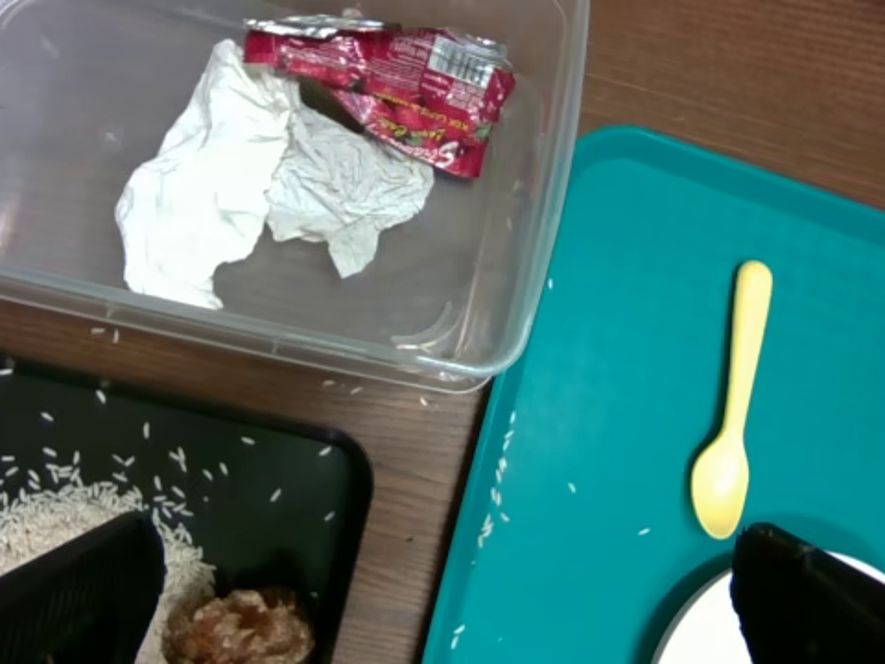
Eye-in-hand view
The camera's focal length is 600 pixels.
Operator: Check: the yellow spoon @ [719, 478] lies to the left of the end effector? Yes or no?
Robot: no
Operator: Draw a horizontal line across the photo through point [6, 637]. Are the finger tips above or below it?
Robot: above
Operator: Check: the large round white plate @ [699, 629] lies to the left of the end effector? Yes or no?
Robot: no
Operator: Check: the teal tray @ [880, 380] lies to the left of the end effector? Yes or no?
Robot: no
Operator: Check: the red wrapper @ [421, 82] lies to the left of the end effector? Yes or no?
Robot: yes
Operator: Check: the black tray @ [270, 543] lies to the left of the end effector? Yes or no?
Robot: yes
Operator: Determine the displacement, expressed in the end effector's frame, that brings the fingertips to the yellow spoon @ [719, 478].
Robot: right 5.9 in, then down 5.7 in, then forward 7.5 in
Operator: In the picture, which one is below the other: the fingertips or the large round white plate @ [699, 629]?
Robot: the large round white plate @ [699, 629]
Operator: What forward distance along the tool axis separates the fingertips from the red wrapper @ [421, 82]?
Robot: 10.7 in
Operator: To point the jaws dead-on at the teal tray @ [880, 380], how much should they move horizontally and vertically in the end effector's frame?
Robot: right 10.4 in, then down 4.5 in
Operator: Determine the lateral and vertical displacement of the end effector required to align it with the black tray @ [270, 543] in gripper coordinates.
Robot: left 3.6 in, then down 6.1 in
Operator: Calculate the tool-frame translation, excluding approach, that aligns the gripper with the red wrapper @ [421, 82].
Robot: left 0.6 in, then up 2.1 in
